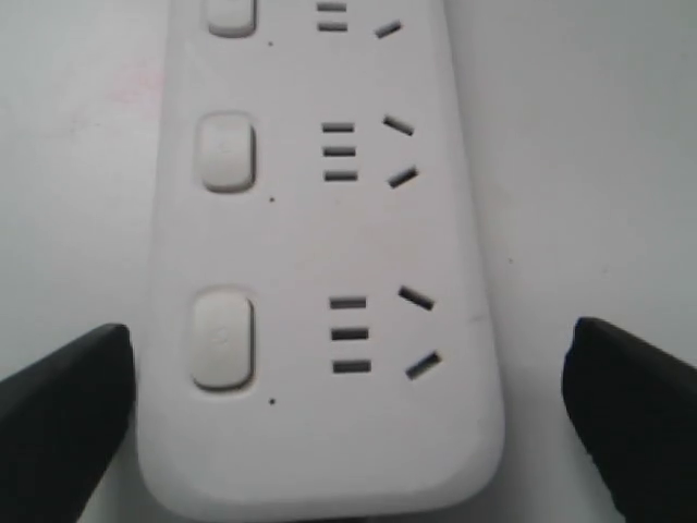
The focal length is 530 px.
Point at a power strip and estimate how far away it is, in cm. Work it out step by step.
Position in the image: (320, 371)
Edge pixels: (151, 260), (479, 260)
Size in the image = 479 - 151 = 328 px
Physical size ≈ 6.6 cm
Depth = focal length · physical size / size in the image = 530 · 6.6 / 328 = 10.7 cm
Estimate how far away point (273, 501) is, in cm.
9.2
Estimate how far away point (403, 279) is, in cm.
10.7
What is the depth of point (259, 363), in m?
0.10
